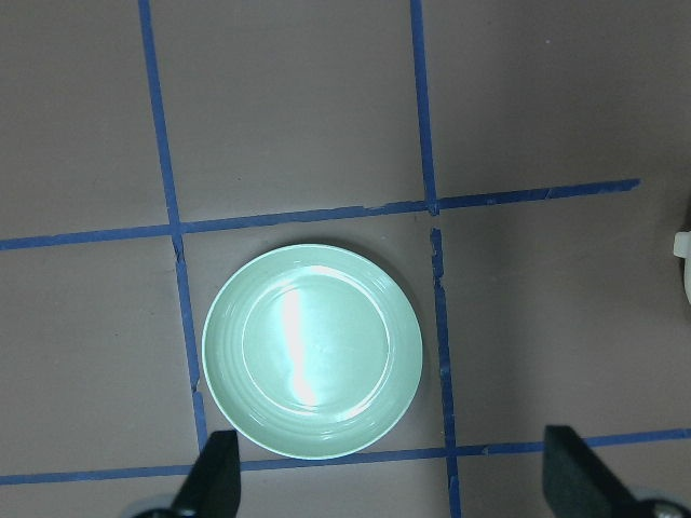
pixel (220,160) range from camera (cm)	46.7
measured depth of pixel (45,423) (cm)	50.7
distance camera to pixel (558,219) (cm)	46.2
